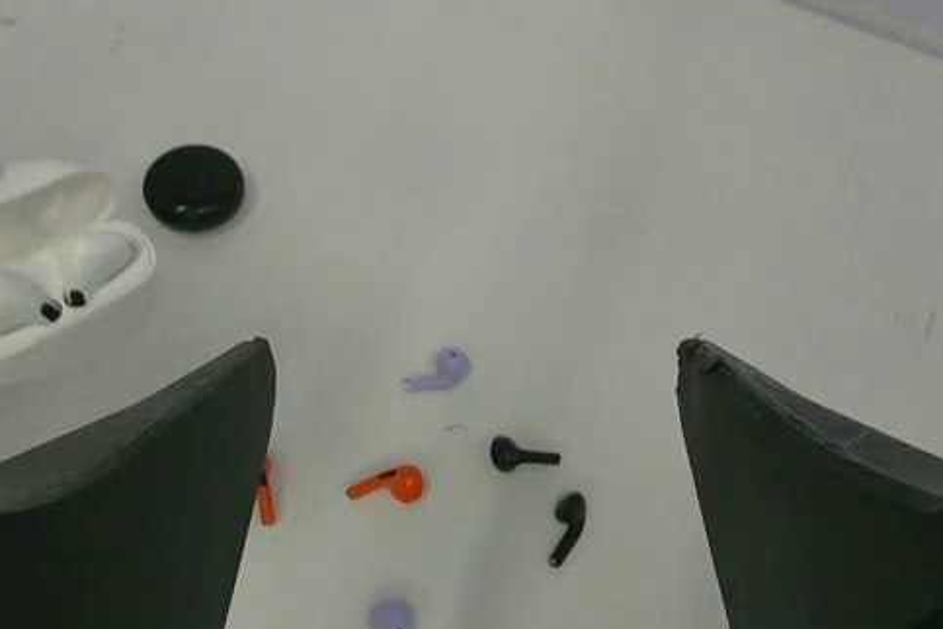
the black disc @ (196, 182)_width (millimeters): 48
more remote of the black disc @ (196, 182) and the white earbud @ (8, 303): black disc
